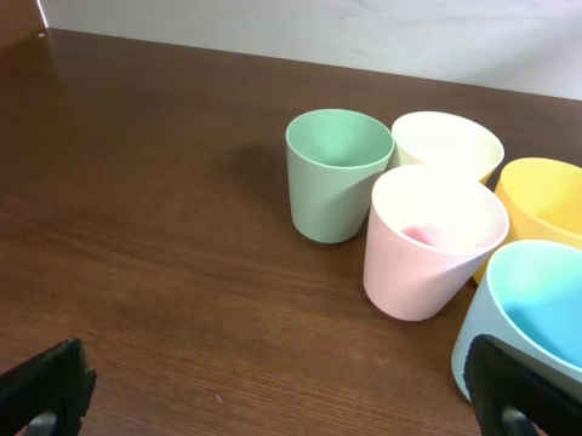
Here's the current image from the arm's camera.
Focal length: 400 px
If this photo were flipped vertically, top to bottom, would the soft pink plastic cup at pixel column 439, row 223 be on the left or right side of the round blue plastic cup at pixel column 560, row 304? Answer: left
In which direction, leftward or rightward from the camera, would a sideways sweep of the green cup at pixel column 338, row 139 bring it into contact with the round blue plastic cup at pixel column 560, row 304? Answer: rightward
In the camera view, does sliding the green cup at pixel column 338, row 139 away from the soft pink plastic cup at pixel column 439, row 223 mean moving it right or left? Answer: left
